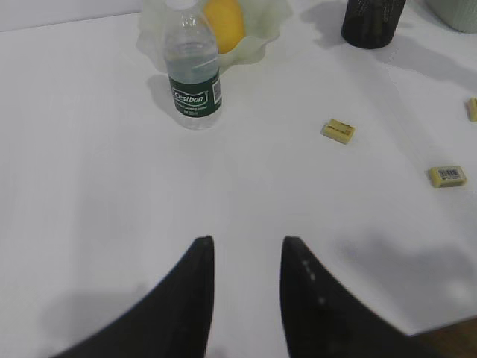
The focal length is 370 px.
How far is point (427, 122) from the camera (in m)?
0.466
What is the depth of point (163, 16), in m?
0.546
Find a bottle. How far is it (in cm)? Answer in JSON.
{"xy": [189, 44], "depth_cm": 37.5}
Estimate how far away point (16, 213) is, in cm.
39.6
